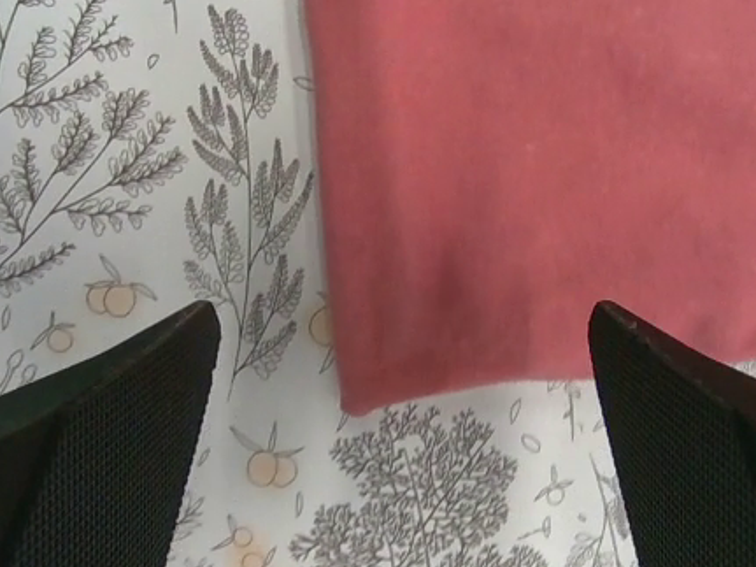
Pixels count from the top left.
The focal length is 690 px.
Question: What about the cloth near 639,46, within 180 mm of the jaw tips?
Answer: yep

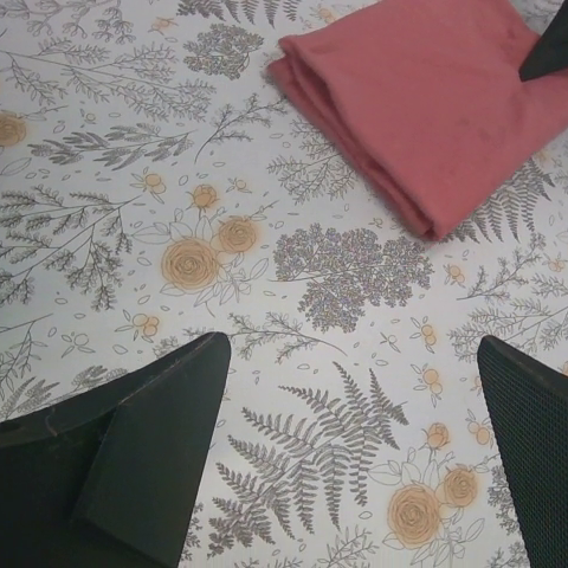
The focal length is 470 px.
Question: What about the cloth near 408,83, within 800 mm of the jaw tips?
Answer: yep

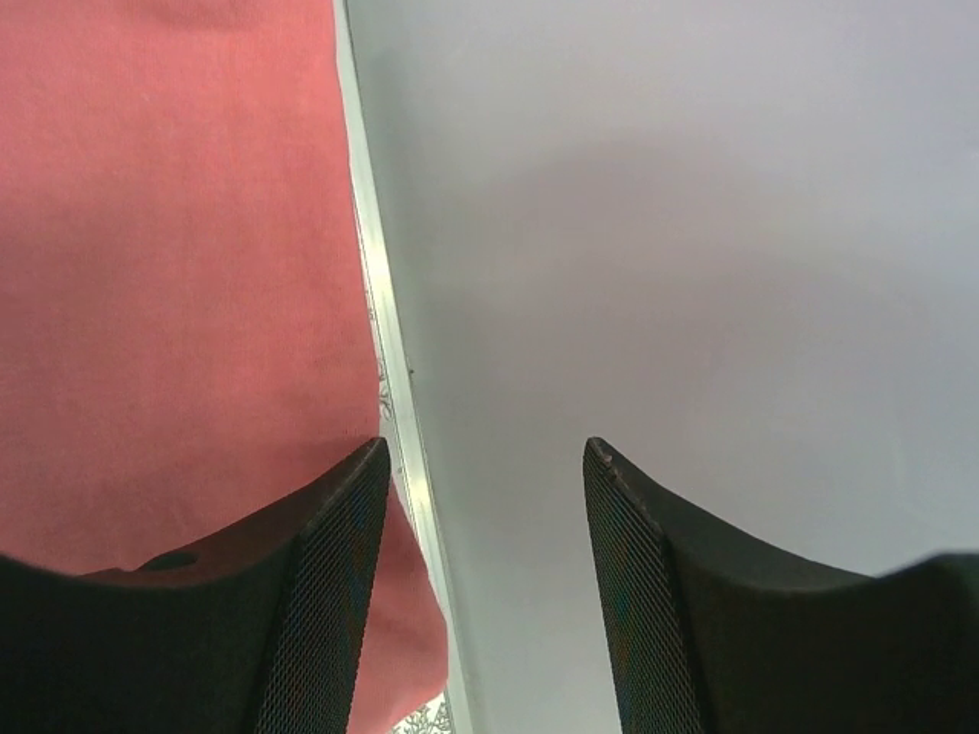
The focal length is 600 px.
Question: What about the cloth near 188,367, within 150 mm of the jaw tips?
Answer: yep

